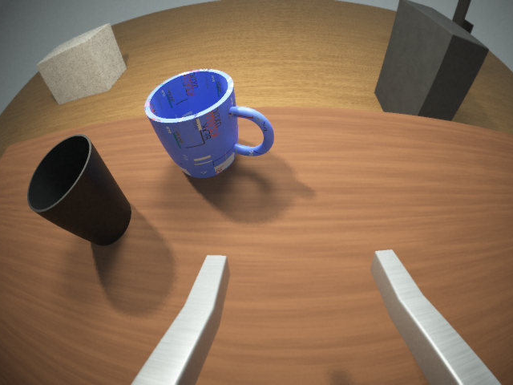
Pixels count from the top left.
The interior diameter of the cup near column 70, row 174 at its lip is 7.9 cm.
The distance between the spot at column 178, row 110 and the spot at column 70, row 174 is 14.3 cm.
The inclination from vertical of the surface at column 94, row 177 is 4°.
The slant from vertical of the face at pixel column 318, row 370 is 90°.
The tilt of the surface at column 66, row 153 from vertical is 4°.
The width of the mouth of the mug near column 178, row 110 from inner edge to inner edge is 7.7 cm.
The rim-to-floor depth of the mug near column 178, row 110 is 8.4 cm.
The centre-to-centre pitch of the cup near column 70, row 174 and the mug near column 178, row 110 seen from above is 14.1 cm.
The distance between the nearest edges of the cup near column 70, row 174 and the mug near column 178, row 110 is 5.6 cm.
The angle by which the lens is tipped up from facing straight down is 32°.
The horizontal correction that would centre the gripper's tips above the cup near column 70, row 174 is 21.3 cm.
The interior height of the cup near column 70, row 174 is 9.2 cm.
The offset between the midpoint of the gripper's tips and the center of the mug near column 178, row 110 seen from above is 18.3 cm.
